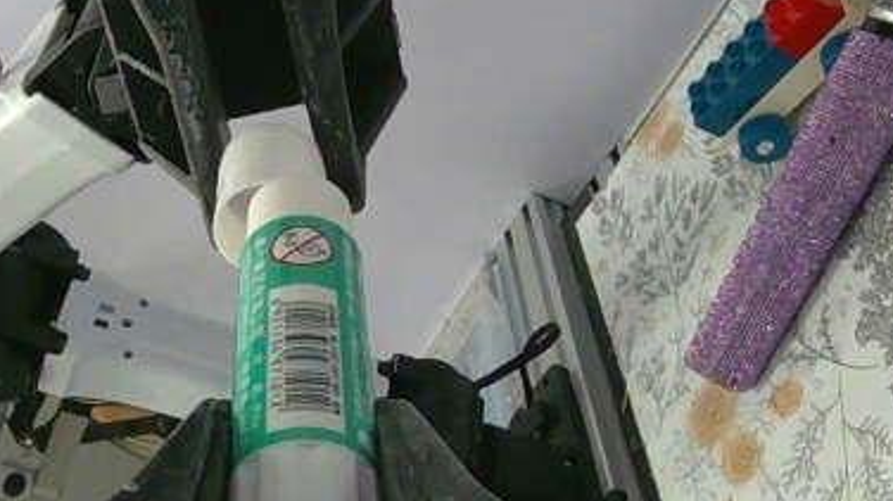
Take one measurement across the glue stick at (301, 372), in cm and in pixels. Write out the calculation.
Actual size ~ 1.8 cm
Opposite edges: (236, 375), (371, 370)
Size in the image = sqrt((371 - 236)**2 + (375 - 370)**2) = 135 px
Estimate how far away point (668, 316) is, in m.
0.63
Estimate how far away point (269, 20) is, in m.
0.25
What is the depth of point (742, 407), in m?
0.54
